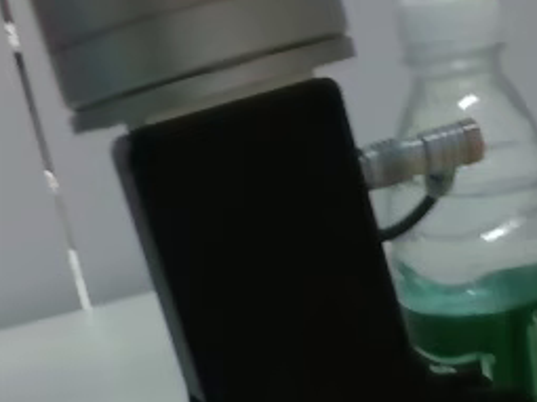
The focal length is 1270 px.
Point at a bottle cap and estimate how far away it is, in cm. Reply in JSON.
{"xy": [445, 24], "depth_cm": 38.0}
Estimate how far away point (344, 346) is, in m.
0.244
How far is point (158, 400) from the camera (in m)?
0.607
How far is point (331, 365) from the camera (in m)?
0.244
